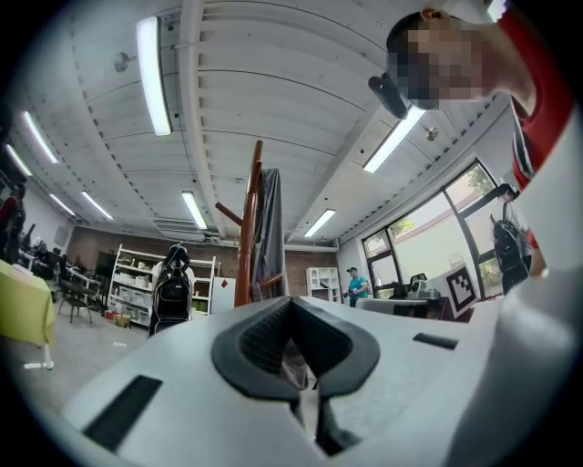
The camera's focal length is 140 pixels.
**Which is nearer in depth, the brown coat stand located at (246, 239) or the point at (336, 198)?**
the brown coat stand located at (246, 239)

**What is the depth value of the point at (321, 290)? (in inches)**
162.0 inches

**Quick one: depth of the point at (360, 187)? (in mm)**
2466 millimetres

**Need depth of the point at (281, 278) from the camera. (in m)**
0.360 metres

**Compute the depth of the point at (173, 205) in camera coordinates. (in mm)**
2527 millimetres

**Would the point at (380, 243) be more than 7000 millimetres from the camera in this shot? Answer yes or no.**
no

